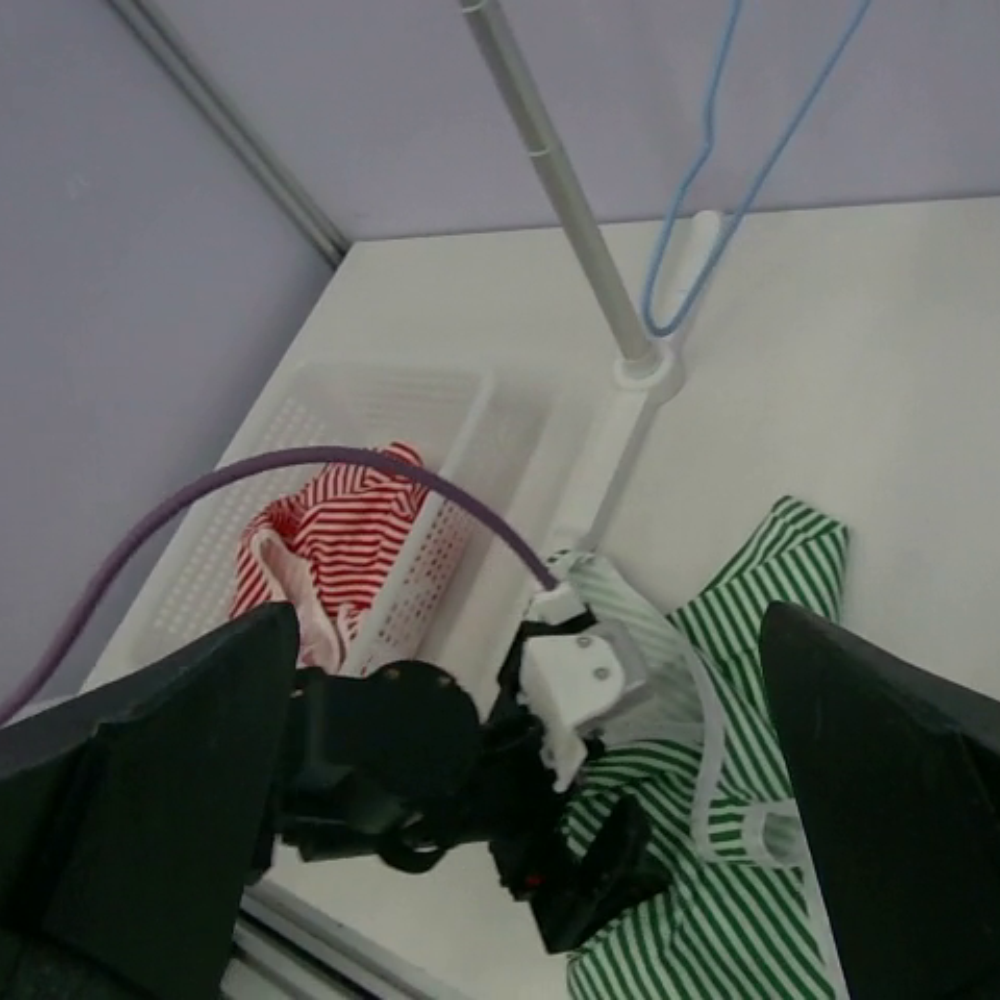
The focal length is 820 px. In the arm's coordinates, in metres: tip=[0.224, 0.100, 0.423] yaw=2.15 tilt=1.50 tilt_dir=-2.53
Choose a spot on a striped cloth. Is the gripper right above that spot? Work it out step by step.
Striped cloth: pixel (734, 928)
Going straight down, the gripper lands at: (848, 927)
Offset right in the picture ≈ -0.054 m
Offset up in the picture ≈ -0.002 m
Picture right, in the arm's axes = (cos(yaw), sin(yaw)) = (cos(2.15), sin(2.15)) = (-0.547, 0.837)
Picture up, in the arm's axes = (-sin(yaw), cos(yaw)) = (-0.837, -0.547)
Move = offset right * picture right + offset up * picture up = -0.054 * (-0.547, 0.837) + (-0.002) * (-0.837, -0.547) = (0.031, -0.044) m
Goal = tip + move = (0.224, 0.100) + (0.031, -0.044) = (0.255, 0.056) m
Length of the move = sqrt(0.031^2 + (-0.044)^2) = 0.054 m
Lined up (within 0.02 m)? 0.054 >= 0.02, so no
